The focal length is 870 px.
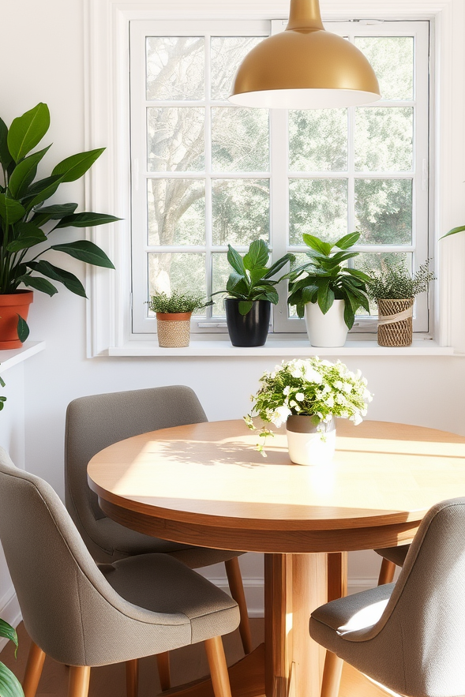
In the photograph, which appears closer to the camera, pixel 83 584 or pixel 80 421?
pixel 83 584

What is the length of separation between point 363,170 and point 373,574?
64.5 inches

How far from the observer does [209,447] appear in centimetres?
266

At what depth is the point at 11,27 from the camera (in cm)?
334

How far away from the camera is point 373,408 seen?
3.44 m

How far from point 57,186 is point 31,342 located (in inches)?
24.6

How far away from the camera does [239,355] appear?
3.40m

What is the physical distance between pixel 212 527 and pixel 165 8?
7.07ft

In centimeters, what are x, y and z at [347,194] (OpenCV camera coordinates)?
(48, -64, 354)

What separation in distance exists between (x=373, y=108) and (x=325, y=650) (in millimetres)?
2103

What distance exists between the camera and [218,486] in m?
2.25

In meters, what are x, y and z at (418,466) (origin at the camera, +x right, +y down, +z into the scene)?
(0.52, 0.33, 2.42)

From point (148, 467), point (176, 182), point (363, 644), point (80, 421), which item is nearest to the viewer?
point (363, 644)

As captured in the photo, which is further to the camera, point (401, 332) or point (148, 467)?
point (401, 332)

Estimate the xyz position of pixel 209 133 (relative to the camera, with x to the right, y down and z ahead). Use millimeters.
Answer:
(-95, -883, 3528)

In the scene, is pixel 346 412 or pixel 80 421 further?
pixel 80 421

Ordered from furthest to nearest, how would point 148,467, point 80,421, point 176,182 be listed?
point 176,182
point 80,421
point 148,467

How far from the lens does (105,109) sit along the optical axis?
11.0ft

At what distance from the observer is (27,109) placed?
3382mm

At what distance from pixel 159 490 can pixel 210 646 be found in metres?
0.46

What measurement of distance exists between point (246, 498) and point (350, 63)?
3.62 ft

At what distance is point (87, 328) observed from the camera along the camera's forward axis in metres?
3.45

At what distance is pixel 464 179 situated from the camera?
10.8ft
